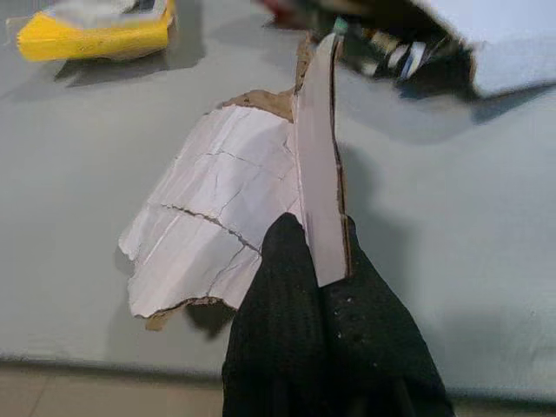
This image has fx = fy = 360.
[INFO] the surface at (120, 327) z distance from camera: 116 millimetres
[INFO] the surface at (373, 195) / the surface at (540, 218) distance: 59 millimetres
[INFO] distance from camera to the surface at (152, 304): 105 millimetres
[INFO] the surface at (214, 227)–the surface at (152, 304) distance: 29 millimetres
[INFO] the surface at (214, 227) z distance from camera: 107 millimetres
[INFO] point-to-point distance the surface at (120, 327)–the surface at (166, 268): 30 millimetres
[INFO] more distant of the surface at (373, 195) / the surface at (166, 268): the surface at (373, 195)
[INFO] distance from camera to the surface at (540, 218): 125 millimetres
